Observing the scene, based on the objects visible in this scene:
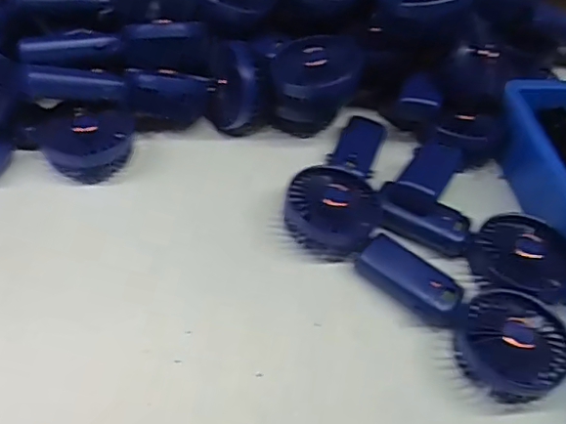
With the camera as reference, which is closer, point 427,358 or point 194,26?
point 427,358

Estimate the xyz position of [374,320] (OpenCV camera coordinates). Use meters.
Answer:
(0.079, 0.094, 0.514)

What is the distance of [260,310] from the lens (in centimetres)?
50.0

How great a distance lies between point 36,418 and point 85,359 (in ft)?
0.18

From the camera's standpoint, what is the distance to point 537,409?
475 mm

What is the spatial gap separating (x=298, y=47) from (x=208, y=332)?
0.959 feet

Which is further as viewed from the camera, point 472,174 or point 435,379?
point 472,174

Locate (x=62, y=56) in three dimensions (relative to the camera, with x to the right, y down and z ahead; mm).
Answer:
(-209, -148, 544)

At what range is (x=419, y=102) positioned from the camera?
1.979 ft

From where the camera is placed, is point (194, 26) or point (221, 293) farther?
point (194, 26)

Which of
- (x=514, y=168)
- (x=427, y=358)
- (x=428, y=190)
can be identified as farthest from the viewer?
(x=514, y=168)

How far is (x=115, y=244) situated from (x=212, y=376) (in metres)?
0.15

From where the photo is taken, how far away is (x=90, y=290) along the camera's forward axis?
497 mm

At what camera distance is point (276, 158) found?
624mm

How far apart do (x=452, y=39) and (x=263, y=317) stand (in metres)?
0.32

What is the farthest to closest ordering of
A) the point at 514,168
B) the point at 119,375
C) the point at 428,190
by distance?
the point at 514,168, the point at 428,190, the point at 119,375

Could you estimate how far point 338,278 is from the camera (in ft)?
1.76

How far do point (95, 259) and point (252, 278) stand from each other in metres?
0.14

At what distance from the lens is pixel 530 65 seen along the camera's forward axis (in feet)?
2.50

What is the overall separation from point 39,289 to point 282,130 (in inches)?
12.00

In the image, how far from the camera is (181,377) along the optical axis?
1.495 feet

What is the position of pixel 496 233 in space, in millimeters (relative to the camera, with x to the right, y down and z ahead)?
(193, 19, 552)

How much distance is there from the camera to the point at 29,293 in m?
0.48
